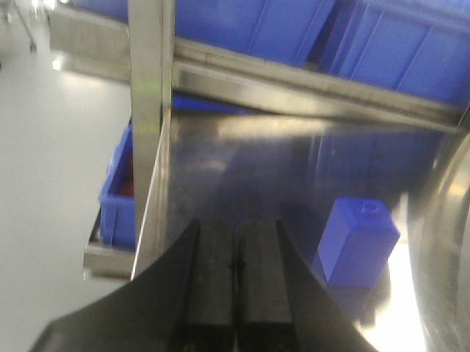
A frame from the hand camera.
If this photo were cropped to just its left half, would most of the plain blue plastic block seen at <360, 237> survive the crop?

no

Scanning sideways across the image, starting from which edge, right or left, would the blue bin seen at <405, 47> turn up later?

left

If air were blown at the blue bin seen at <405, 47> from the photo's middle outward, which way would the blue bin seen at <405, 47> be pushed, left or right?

right

